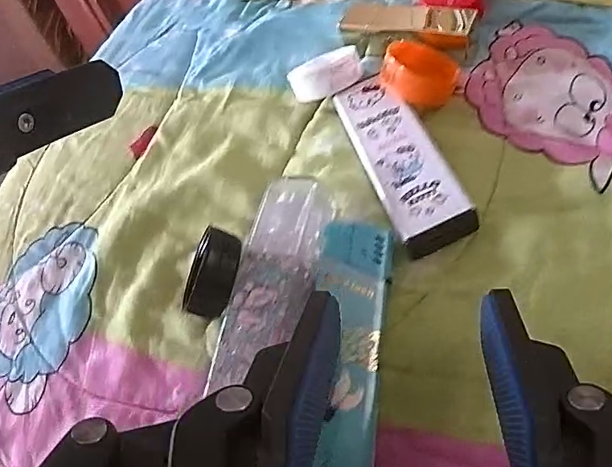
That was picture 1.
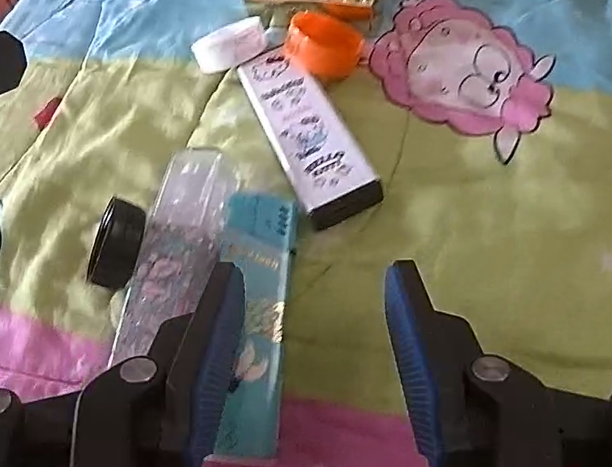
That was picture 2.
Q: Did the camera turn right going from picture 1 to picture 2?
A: Yes.
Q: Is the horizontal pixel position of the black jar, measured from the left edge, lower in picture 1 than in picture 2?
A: No.
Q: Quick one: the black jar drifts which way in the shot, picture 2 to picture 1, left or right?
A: Right.
